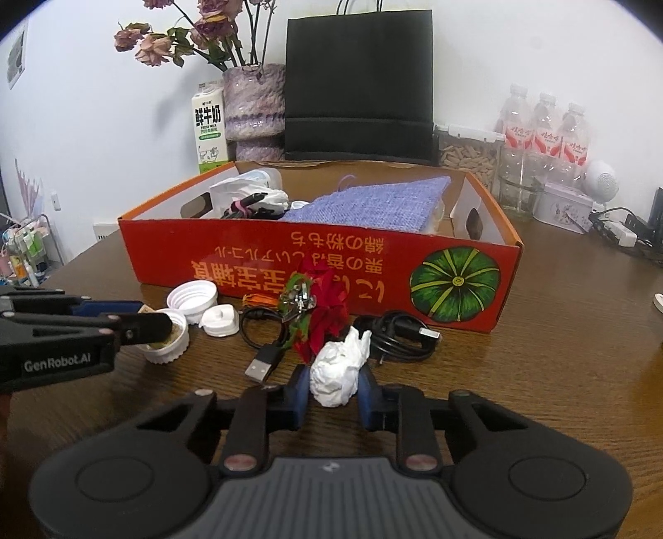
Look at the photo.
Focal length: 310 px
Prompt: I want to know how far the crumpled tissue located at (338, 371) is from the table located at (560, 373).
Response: 16.1cm

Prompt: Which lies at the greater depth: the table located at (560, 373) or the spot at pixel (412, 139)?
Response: the spot at pixel (412, 139)

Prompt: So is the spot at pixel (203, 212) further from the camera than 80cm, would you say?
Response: no

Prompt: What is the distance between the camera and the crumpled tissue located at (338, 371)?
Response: 13.4cm

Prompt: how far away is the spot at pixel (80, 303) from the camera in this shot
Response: 15.2cm

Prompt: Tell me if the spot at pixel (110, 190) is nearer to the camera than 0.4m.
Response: no

